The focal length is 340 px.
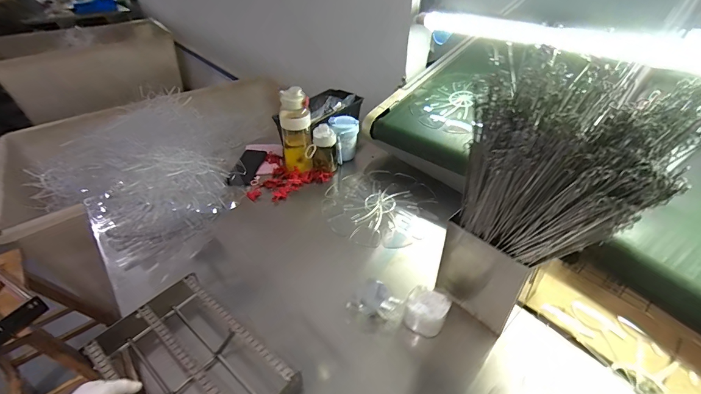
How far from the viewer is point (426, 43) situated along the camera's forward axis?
3.901 ft

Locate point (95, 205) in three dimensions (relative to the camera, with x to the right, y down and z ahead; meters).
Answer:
(-0.696, 0.024, 0.927)

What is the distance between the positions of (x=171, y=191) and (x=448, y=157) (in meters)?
0.783

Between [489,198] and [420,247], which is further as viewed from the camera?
[420,247]

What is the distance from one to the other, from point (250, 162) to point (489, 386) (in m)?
0.876

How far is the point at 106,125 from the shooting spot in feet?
4.255

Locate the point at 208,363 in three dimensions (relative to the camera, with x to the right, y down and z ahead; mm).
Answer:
(-244, 287, 585)

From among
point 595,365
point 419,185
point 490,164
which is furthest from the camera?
point 419,185

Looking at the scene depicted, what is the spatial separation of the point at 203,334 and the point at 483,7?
7.216 feet

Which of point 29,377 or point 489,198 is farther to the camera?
point 29,377

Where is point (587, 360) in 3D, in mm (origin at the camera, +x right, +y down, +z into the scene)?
(418, 289, 600)

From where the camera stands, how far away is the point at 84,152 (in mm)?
1110

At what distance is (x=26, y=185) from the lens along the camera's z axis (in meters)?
1.122

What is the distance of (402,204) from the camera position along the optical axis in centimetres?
94.0

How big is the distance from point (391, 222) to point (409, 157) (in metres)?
0.319

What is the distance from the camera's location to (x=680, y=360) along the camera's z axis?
0.583m

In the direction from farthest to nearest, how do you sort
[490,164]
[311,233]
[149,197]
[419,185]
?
[311,233] → [419,185] → [149,197] → [490,164]

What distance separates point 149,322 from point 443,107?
930 mm

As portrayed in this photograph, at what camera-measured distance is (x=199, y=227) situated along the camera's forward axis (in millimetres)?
876

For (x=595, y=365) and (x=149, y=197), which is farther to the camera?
(x=149, y=197)

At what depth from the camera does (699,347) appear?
592 mm

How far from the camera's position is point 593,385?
0.575m

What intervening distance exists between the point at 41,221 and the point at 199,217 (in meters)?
0.559
